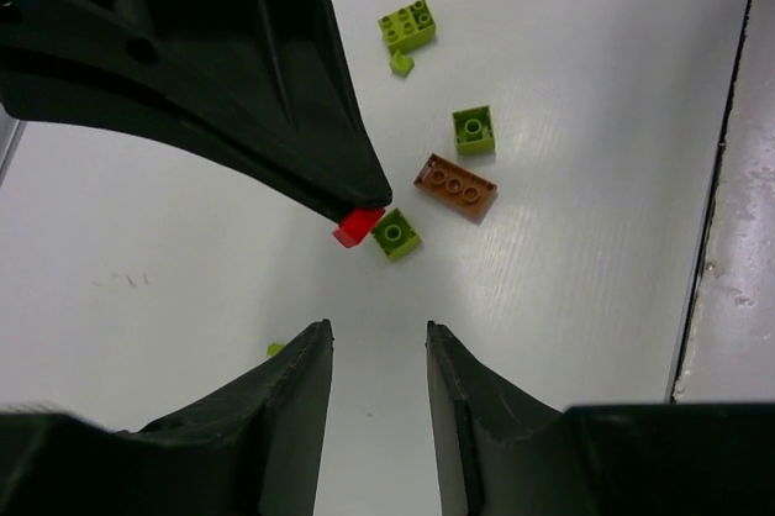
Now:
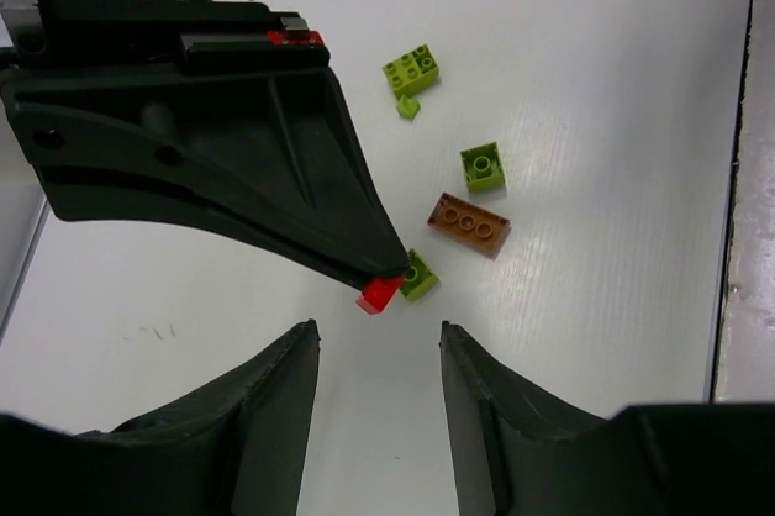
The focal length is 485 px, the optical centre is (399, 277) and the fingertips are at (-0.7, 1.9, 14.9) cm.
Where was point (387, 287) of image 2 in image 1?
[366, 220]
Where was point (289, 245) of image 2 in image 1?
[267, 167]
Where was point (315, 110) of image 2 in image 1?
[304, 33]
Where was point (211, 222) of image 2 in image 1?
[184, 138]
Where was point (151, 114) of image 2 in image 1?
[125, 3]
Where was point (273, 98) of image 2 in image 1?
[260, 7]
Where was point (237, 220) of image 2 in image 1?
[213, 135]
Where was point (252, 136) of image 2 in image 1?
[236, 49]
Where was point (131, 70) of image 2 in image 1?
out of view
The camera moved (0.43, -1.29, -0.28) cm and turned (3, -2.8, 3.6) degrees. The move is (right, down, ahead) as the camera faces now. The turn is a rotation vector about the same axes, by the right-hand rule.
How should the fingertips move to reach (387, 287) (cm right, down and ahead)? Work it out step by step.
Same point in image 1: (366, 220)
Lens distortion: small
Without the rotation = (366, 220) rotated by (-3, 2.8, -3.6) degrees = (387, 247)
Disparity in y = 247 − 287 = -40 px
Pixels from centre = 247 − 277 = -30 px
Depth = (focal length × move down − pixels from centre × move ahead) / disparity = (485 × (-1.29) − (-30) × (-0.28)) / (-40) = (-625.65 − 8.4) / (-40) = -634.05 / (-40) = 15.9 cm
Right of the camera = (x − centre x) × depth / focal length = (387 − 399) × 15.9 / 485 = -0.4 cm
Down from the camera = (y − centre y) × depth / focal length = (287 − 277) × 15.9 / 485 = 0.3 cm
From the fingertips = (right, down, depth) − fingertips = (-0.4, 0.3, 15.9) − (-0.7, 1.9, 14.9) = (0.3, -1.6, 1.0) cm
Would closing now pinch that exact spot? no
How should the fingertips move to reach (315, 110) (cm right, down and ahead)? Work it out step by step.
Same point in image 1: (304, 33)
Lens distortion: small
Without the rotation = (304, 33) rotated by (-3, 2.8, -3.6) degrees = (317, 71)
Disparity in y = 71 − 110 = -39 px
Pixels from centre = 71 − 277 = -206 px
Depth = (focal length × move down − pixels from centre × move ahead) / disparity = (485 × (-1.29) − (-206) × (-0.28)) / (-39) = (-625.65 − 57.68) / (-39) = -683.33 / (-39) = 17.5 cm
Right of the camera = (x − centre x) × depth / focal length = (315 − 399) × 17.5 / 485 = -3.0 cm
Down from the camera = (y − centre y) × depth / focal length = (110 − 277) × 17.5 / 485 = -6.0 cm
From the fingertips = (right, down, depth) − fingertips = (-3.0, -6.0, 17.5) − (-0.7, 1.9, 14.9) = (-2.3, -7.9, 2.6) cm
Would closing now pinch that exact spot? no
